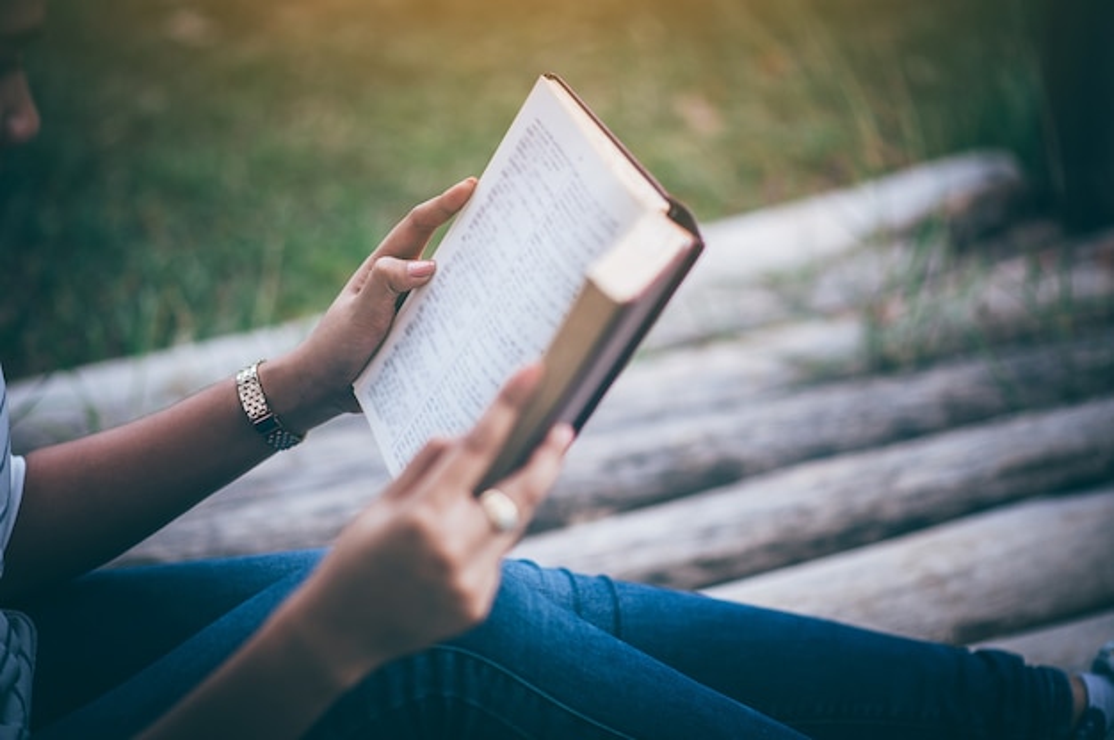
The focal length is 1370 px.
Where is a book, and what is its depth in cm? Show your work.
Location: (531, 285)
Edge pixels: (395, 474), (627, 150)
Size in the image = sqrt((627 - 395)^2 + (474 - 150)^2) = 398 px
Real size ≈ 20.3 cm
Depth = focal length * real size / size in the image = 1370 * 20.3 / 398 = 69.9 cm
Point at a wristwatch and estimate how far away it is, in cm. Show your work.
Location: (262, 410)
Edge pixels: (241, 370), (285, 449)
Size in the image = sqrt((285 - 241)^2 + (449 - 370)^2) = 90 px
Real size ≈ 5.4 cm
Depth = focal length * real size / size in the image = 1370 * 5.4 / 90 = 82.2 cm
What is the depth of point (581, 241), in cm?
67.2
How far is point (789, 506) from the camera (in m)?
1.112
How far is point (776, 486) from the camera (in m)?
1.138
